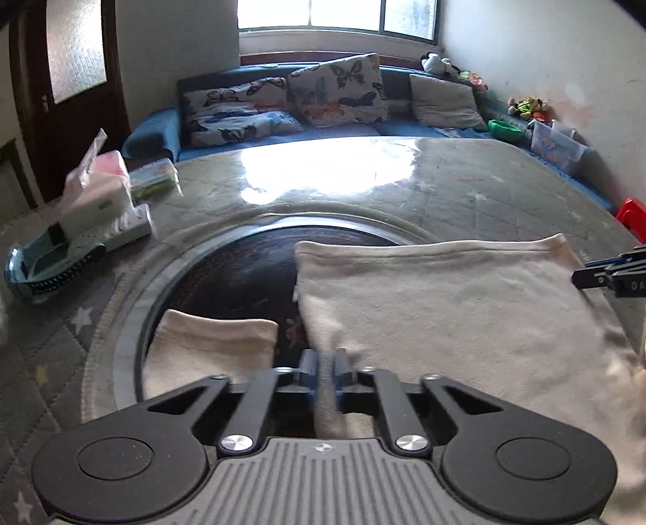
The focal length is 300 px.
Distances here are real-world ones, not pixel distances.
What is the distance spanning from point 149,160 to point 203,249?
103.0 centimetres

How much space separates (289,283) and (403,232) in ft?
0.394

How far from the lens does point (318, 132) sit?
4.881 ft

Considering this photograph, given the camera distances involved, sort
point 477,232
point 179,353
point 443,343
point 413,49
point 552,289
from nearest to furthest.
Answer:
1. point 179,353
2. point 443,343
3. point 552,289
4. point 477,232
5. point 413,49

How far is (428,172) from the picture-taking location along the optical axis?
0.374 metres

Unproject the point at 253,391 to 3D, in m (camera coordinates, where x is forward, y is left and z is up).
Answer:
(0.086, 0.022, -0.033)

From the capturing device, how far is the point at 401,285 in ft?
0.718

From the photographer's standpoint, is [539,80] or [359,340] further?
[539,80]

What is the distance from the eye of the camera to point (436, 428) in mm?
74

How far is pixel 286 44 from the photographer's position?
6.156 ft

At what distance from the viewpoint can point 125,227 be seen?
24.1 cm

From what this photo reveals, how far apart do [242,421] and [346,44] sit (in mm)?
2904

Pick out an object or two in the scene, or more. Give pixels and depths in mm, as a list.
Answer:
- dark round inset (246, 275): 227 mm
- cream garment (464, 318): 196 mm

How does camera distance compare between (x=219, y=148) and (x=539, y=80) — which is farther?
(x=539, y=80)

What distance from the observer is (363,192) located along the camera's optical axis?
1.058 ft

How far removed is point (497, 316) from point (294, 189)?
243mm

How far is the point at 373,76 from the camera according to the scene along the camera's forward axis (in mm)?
1604

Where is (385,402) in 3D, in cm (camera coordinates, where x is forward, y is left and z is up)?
(8.1, -1.7, -3.4)
